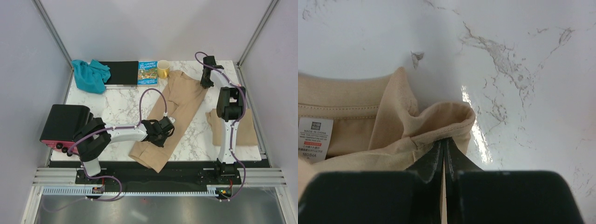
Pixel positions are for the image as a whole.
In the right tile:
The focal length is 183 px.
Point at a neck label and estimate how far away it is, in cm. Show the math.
Pixel: (314, 133)
Endpoints: (312, 163), (316, 118)
Span in pixels = sqrt((316 - 312)^2 + (163 - 118)^2) = 45 px
Real span ≈ 3.6 cm
Distance = focal length * real span / span in pixels = 183 * 3.6 / 45 = 14.6 cm
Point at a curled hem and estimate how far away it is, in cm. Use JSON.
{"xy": [451, 116], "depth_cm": 14.3}
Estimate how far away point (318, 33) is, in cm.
12.4
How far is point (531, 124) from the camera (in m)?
0.156
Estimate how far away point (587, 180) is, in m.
0.179
